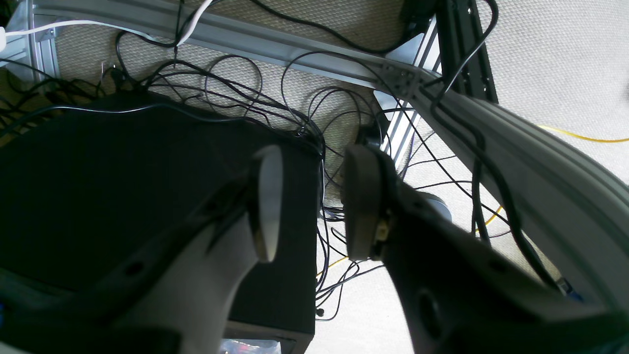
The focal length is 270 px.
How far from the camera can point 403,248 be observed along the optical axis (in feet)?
0.282

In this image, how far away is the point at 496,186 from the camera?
24.8cm

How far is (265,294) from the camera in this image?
0.289 m

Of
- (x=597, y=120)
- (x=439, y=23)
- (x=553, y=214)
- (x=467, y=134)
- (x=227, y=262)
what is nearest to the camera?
(x=227, y=262)

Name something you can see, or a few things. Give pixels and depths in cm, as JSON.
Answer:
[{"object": "black box", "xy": [123, 196], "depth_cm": 35.1}]

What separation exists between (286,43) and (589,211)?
50.4 centimetres

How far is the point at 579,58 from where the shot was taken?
587 millimetres

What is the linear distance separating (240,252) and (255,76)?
58.3 cm

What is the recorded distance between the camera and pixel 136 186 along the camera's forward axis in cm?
37.3

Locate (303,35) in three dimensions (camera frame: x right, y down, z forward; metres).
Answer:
(-0.033, -0.295, 0.545)

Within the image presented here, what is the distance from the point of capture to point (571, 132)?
2.198 ft

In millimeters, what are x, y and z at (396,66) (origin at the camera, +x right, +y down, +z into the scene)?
(151, -225, 527)

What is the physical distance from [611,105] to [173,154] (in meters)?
0.982

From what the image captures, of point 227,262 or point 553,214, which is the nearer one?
point 227,262

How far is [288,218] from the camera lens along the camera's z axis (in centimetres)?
40.8

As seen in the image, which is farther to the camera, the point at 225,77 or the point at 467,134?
the point at 225,77

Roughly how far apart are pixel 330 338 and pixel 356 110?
950 mm

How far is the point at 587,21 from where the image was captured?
551 millimetres
